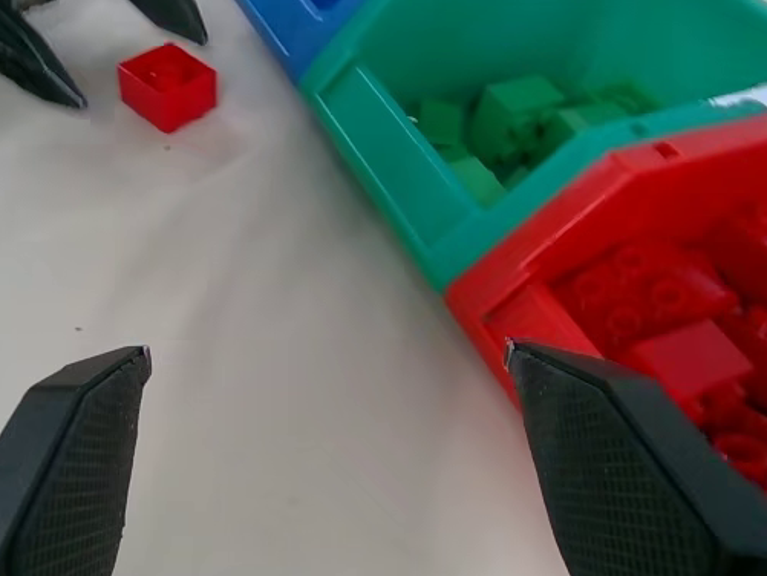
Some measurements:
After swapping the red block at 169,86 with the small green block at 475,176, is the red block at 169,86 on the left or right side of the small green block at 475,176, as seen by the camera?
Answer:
right
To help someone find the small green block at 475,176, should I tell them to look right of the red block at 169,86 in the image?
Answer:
yes
